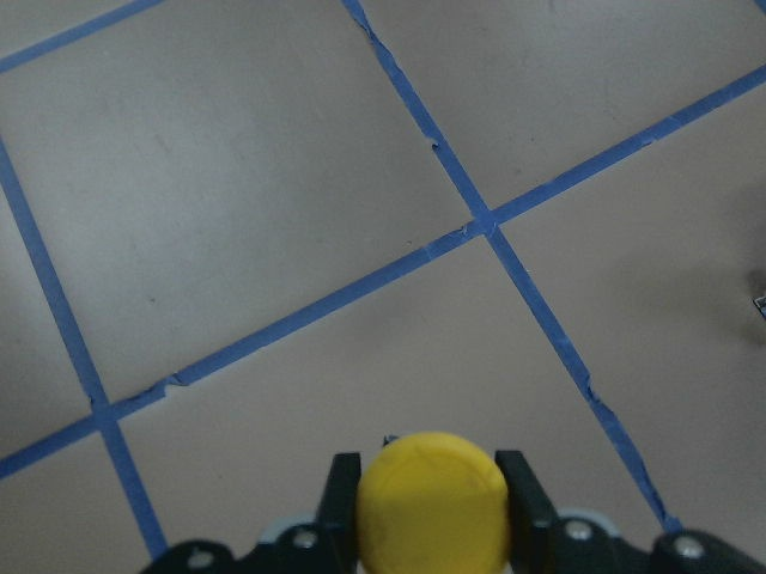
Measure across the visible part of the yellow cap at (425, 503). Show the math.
Actual span: about 3.7 cm
Edge pixels: (357, 503), (506, 503)
Apparent span = 506 - 357 = 149 px
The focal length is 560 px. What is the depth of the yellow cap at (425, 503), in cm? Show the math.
Distance from the camera = focal length * actual span / apparent span = 560 * 3.7 / 149 = 13.9 cm
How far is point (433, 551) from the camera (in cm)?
13.4
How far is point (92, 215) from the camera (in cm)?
33.1
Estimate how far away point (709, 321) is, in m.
0.314
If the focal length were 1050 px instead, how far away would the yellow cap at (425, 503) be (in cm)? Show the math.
Distance from the camera = focal length * actual span / apparent span = 1050 * 3.7 / 149 = 26.1 cm
